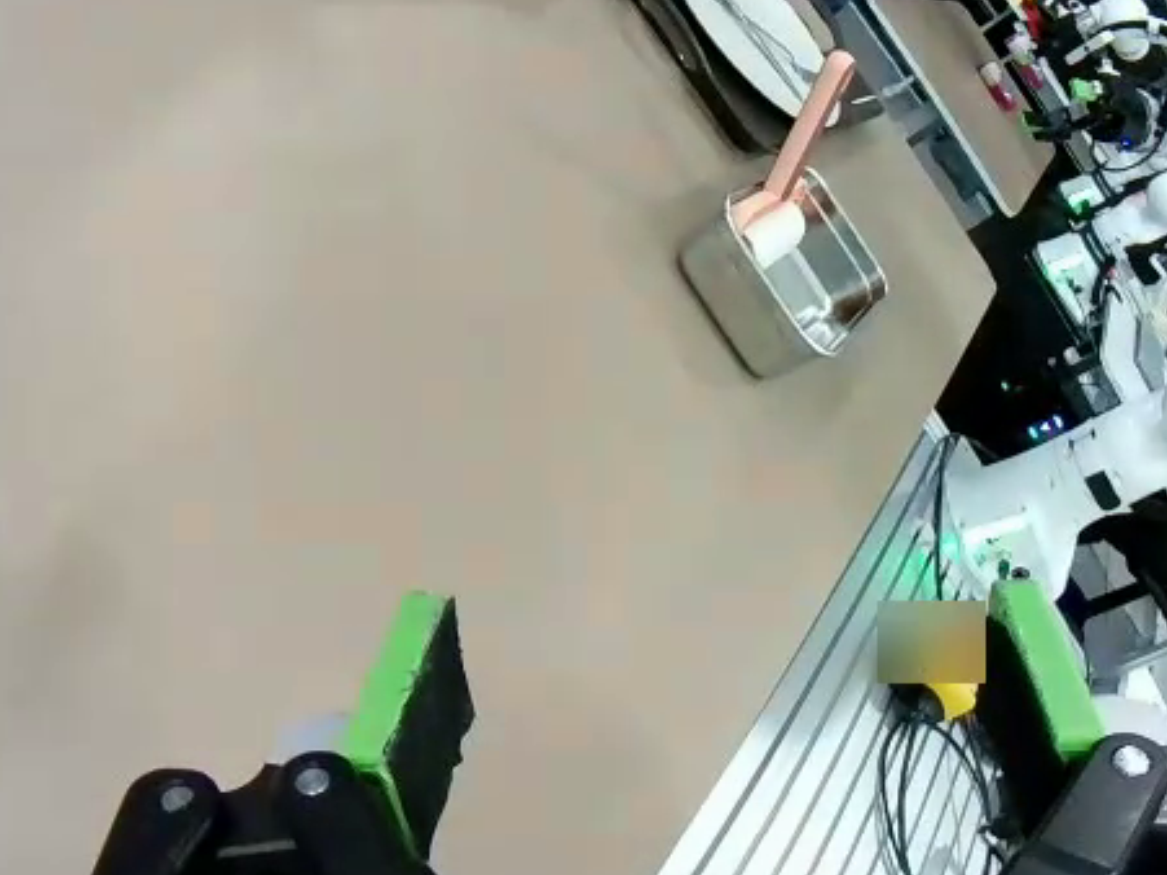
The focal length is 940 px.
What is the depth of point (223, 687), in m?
0.280
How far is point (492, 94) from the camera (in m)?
0.560
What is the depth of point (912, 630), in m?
0.878
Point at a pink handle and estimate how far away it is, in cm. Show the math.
Pixel: (834, 71)
Edge pixels: (776, 194), (845, 52)
Size in pixels = sqrt((845 - 776)**2 + (194 - 52)**2) = 158 px
Real size ~ 10.7 cm
Distance from the camera = focal length * real size / size in pixels = 940 * 10.7 / 158 = 63.7 cm
